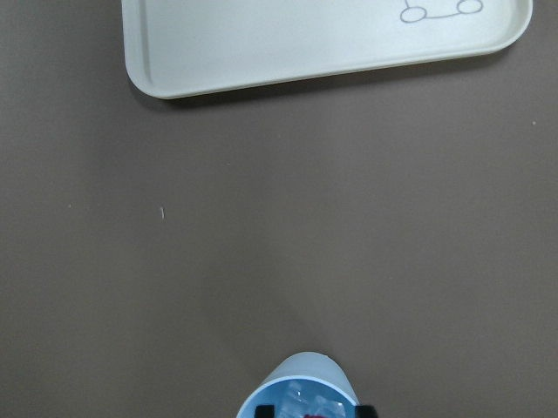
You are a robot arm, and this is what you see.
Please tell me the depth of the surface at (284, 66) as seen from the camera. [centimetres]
31.6 cm from the camera.
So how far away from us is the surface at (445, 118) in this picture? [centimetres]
Looks like 29.8 cm.
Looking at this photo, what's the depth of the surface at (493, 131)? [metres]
Maybe 0.293 m.
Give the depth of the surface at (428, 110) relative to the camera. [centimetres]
It's 30.0 cm away.
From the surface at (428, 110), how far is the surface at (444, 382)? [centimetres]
19.8 cm
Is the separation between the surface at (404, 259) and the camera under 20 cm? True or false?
False
